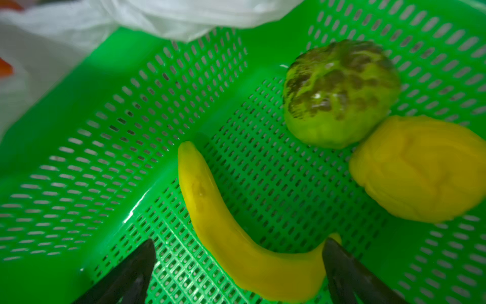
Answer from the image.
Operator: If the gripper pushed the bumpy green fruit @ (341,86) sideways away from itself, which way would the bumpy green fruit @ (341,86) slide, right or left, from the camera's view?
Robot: right
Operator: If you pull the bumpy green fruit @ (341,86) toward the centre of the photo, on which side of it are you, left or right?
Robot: left
